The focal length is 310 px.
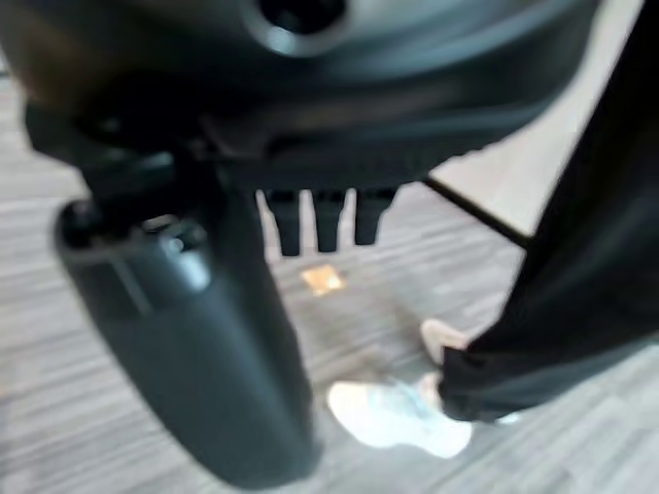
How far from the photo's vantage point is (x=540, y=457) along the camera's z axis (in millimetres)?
591

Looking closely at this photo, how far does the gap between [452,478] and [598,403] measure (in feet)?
1.324

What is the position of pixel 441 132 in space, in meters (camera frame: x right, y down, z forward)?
(0.023, -0.025, 0.063)

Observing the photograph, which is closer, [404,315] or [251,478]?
[251,478]

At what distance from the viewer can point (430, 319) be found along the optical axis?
2.696ft

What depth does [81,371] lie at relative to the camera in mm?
627

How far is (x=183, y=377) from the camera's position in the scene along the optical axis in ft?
0.226

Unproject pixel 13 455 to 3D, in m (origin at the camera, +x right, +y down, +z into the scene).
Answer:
(-0.528, 0.332, 0.505)

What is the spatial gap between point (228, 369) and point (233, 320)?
1.2cm

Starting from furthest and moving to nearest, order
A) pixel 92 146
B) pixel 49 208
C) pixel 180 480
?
pixel 49 208 > pixel 180 480 > pixel 92 146

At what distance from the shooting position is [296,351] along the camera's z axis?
92mm

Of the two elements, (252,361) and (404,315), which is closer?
(252,361)

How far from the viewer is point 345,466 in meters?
0.551

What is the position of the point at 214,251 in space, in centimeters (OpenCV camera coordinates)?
(-2.4, -0.1, 6.5)

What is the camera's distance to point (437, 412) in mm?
600

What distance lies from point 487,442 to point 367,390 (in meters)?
0.249

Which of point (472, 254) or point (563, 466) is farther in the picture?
point (472, 254)

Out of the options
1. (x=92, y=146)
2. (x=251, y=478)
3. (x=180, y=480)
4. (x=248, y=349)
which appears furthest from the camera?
(x=180, y=480)

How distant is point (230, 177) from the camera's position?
6.9cm

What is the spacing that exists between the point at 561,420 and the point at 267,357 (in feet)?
2.703

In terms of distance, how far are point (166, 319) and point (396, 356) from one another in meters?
0.725

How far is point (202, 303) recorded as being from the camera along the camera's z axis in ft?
0.209

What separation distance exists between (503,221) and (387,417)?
0.977 metres
